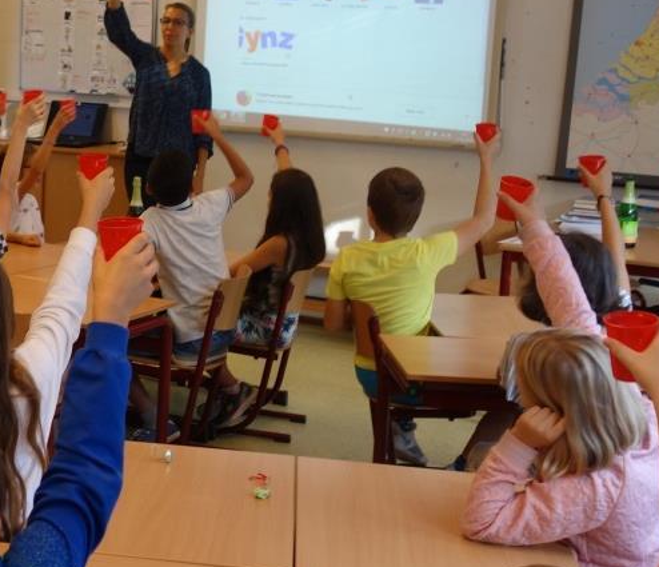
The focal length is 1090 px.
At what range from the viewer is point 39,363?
1974 millimetres

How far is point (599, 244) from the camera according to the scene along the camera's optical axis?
10.4 ft

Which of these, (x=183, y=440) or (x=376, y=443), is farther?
(x=183, y=440)

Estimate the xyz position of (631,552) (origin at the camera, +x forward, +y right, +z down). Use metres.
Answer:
(2.12, 0.58, 0.52)

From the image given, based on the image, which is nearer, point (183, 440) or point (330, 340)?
point (183, 440)

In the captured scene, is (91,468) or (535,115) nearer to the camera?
(91,468)

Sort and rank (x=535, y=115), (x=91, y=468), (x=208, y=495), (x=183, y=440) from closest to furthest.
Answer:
1. (x=91, y=468)
2. (x=208, y=495)
3. (x=183, y=440)
4. (x=535, y=115)

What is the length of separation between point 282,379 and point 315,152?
2077mm

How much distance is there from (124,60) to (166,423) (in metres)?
3.57

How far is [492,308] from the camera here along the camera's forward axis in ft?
13.4

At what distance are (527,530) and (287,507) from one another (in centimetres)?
47

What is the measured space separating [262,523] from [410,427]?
6.98 feet

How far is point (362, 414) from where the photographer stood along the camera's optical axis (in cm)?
495

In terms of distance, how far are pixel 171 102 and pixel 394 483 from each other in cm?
386

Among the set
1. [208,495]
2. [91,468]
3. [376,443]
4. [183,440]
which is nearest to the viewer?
[91,468]

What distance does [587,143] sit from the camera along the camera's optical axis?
6.13 meters

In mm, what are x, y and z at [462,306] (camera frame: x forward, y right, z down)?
(4114, 493, 86)

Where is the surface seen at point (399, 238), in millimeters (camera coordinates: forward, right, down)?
(3899, 246, -159)

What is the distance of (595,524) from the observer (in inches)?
81.9

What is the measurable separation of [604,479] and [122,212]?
4.94 m

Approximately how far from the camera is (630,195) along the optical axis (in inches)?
209

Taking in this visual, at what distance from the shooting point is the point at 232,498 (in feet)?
7.17

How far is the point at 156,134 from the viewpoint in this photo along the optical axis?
5874 mm
